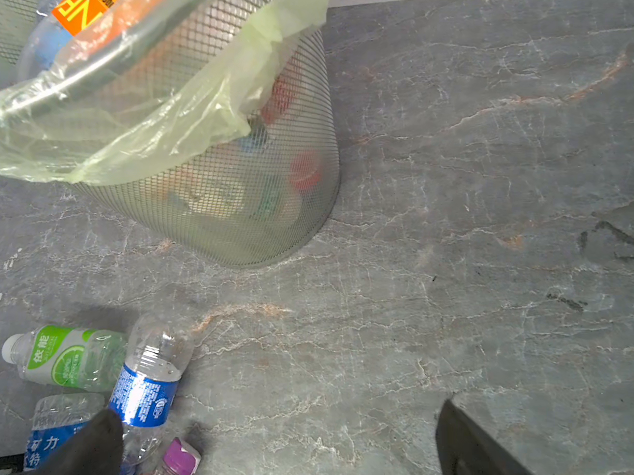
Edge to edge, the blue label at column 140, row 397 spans 0.05 m.
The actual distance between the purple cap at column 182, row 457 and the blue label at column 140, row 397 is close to 0.06 m.
